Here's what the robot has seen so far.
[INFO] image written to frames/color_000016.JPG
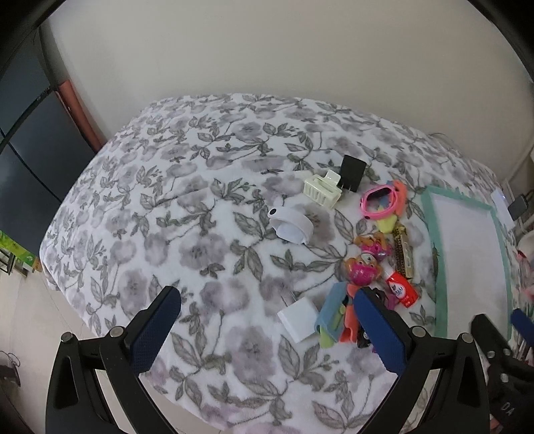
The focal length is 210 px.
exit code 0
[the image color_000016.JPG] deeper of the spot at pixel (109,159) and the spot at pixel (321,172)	The spot at pixel (109,159)
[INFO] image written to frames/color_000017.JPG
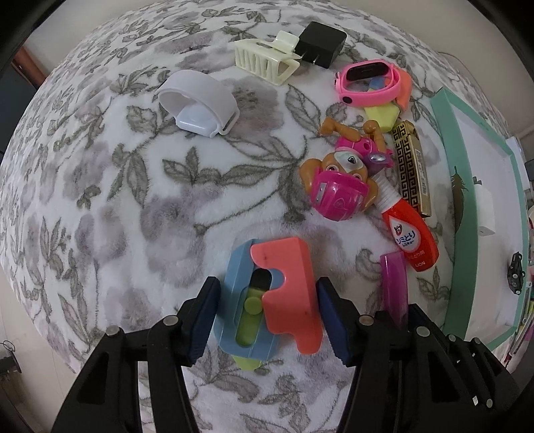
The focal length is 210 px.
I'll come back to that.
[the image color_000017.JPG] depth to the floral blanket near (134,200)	127 mm
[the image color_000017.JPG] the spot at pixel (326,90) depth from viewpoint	144 mm
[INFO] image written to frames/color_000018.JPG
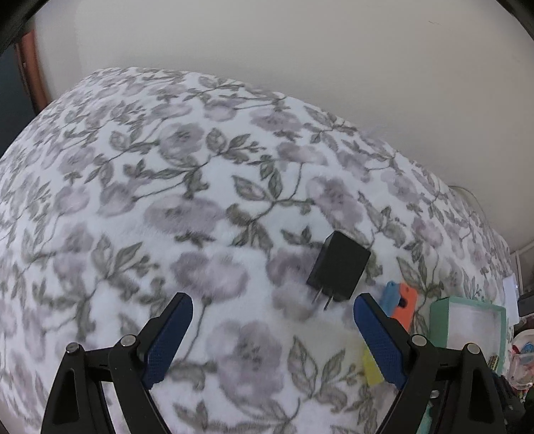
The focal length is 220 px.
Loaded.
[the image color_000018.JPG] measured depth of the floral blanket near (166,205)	205 mm
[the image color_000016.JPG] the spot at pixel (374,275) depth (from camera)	216 mm
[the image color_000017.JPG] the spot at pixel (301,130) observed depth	138 mm
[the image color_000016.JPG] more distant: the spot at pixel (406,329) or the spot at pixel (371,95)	The spot at pixel (371,95)
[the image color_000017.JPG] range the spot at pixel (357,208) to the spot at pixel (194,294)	110 mm
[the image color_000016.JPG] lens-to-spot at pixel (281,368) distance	202 mm
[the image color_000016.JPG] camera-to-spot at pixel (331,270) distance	256 mm
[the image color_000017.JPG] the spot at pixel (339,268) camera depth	125 mm
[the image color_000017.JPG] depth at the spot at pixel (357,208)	101 mm
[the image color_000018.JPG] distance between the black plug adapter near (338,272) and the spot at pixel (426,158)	347 mm
